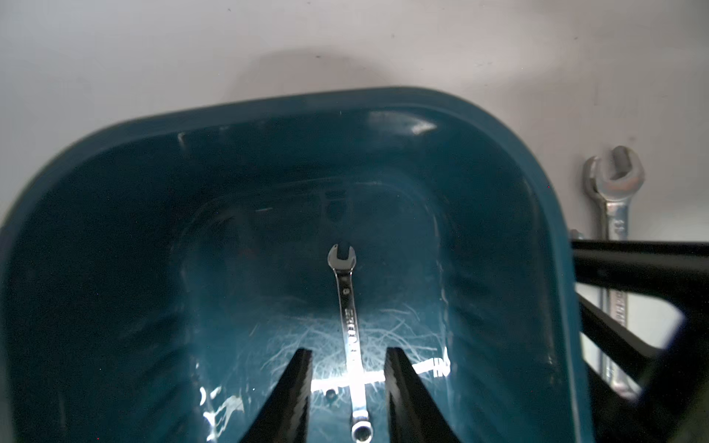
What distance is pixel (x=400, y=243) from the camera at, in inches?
5.1in.
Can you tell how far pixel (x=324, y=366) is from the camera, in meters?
0.132m.
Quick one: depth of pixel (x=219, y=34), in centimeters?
12.9cm.
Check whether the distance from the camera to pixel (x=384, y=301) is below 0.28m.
Yes.
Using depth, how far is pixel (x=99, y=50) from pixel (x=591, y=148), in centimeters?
26.6cm.
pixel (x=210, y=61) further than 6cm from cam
Yes.
